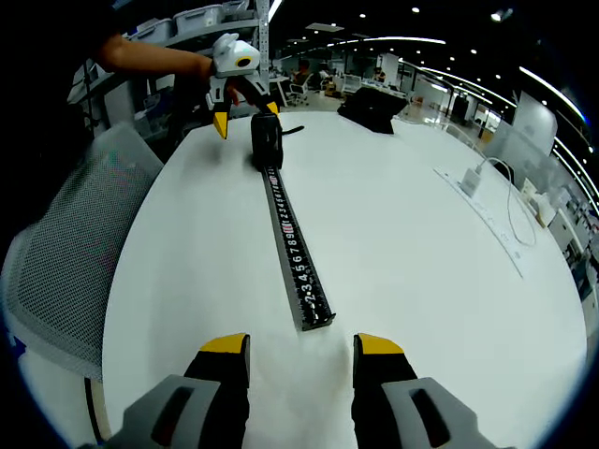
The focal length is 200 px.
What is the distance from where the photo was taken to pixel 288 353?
0.133 metres

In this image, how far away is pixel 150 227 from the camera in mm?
215

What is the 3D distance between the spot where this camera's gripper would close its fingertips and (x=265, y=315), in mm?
44

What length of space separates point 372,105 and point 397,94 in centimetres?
525.5

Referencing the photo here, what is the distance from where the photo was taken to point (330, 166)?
0.312m

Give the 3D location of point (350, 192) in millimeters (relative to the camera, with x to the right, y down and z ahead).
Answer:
(67, -65, 267)

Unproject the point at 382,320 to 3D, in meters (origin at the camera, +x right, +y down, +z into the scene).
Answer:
(0.069, 0.071, 0.151)

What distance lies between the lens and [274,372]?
0.402ft

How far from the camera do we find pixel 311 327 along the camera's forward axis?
140mm

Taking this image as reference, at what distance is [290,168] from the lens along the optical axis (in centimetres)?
30.4

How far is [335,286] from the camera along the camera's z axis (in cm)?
17.3

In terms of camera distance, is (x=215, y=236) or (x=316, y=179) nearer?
(x=215, y=236)

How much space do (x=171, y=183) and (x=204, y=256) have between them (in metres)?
0.198

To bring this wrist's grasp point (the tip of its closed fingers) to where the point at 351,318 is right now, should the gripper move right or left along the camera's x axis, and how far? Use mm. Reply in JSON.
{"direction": "right", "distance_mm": 37}

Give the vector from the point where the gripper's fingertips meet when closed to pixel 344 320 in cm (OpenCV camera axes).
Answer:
(3.1, 0.6, 2.7)

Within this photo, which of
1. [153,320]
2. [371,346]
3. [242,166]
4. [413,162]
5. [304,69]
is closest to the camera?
[371,346]

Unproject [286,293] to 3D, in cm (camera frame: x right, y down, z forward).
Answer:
(-1.3, 4.7, 16.7)

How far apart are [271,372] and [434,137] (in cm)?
83.9

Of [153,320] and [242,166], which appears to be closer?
[153,320]

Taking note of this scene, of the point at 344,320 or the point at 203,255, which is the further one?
the point at 203,255

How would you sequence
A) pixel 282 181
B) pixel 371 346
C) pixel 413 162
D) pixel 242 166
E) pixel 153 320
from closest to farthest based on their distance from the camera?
pixel 371 346, pixel 153 320, pixel 282 181, pixel 242 166, pixel 413 162

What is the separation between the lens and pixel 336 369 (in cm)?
12.5

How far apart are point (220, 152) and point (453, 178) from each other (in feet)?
1.694

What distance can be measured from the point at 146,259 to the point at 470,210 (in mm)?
504

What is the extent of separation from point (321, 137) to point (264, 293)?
1.216ft

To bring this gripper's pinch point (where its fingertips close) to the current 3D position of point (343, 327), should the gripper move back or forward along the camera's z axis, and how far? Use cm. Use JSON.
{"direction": "forward", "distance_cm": 2.2}

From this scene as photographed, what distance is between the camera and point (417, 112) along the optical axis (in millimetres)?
3539
